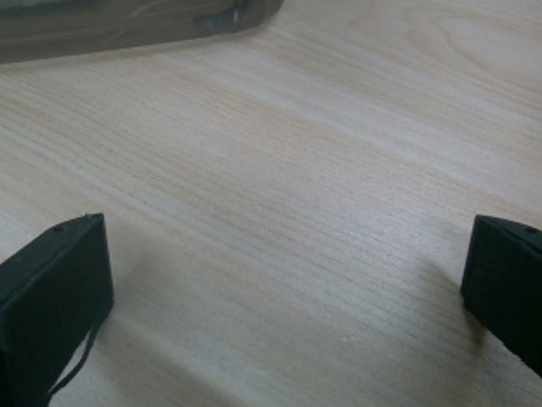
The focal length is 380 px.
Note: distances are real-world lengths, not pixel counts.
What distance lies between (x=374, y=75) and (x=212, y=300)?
9.5 centimetres

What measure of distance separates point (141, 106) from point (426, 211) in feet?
0.315

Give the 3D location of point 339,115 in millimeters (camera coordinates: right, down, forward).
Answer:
(23, -29, 126)

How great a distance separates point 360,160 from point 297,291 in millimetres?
46

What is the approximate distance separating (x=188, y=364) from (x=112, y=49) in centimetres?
11.3

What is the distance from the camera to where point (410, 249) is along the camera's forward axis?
0.106m

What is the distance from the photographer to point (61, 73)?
0.131 m

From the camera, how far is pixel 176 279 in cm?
9.9

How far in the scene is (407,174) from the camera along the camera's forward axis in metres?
0.117

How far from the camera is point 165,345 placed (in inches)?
3.59

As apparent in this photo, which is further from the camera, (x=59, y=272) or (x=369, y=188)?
(x=369, y=188)

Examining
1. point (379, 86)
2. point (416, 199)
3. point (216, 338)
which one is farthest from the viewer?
point (379, 86)

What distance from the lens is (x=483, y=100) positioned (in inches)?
5.20

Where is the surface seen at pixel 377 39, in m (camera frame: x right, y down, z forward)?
(0.040, -0.062, 0.144)

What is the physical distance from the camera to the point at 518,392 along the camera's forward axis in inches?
3.56

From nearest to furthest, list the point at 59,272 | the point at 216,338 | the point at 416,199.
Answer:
the point at 59,272
the point at 216,338
the point at 416,199

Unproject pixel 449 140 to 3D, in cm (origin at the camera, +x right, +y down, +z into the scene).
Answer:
(5.7, -2.0, 12.3)

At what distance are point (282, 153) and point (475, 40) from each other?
91mm

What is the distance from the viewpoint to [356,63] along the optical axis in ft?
0.452

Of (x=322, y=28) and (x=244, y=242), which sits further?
(x=322, y=28)

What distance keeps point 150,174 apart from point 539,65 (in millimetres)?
143

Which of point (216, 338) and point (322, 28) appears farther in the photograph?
point (322, 28)

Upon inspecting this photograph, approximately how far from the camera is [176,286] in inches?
3.86
